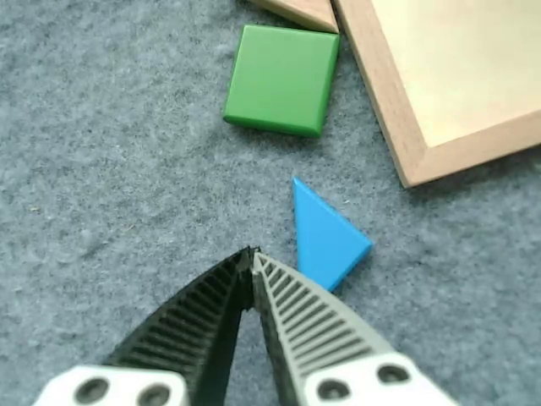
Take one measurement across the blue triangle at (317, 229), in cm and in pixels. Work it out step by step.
True size ≈ 1.9 cm
Opposite edges: (297, 253), (334, 210)
Size in the image = √((334 - 297)² + (253 - 210)²) = 57 px
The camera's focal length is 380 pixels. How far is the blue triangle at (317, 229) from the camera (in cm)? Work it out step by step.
Depth = focal length × true size / size in the image = 380 × 1.9 / 57 = 12.7 cm
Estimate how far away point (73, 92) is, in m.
0.156
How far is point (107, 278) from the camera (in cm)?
14.8
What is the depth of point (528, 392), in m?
0.121
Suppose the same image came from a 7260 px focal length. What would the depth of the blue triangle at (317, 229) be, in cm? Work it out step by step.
Depth = focal length × true size / size in the image = 7260 × 1.9 / 57 = 242.0 cm
